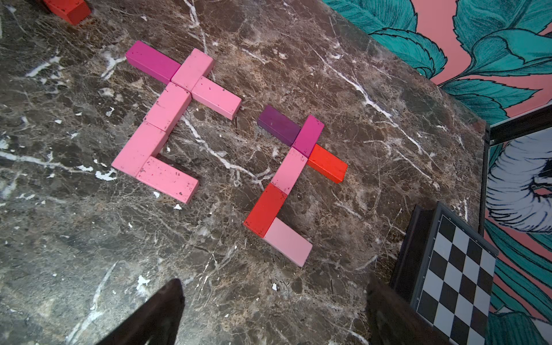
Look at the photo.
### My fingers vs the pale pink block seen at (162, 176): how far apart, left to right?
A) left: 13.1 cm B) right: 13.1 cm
A

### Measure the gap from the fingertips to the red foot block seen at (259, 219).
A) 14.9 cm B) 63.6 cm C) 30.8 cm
A

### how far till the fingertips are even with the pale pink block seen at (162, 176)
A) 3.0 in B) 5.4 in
B

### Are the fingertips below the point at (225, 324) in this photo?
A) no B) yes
A

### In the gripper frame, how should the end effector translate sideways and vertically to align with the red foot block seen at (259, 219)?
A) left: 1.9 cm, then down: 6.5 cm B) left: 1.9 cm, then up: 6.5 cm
A

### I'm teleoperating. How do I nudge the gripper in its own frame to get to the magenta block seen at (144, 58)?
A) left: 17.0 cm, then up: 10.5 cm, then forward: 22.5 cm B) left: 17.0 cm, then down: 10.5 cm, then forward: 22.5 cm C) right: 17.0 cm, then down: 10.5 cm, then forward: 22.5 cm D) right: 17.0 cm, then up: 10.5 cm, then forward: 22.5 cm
A

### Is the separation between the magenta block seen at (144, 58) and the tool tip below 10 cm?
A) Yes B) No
B

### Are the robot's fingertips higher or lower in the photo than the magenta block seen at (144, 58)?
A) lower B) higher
A

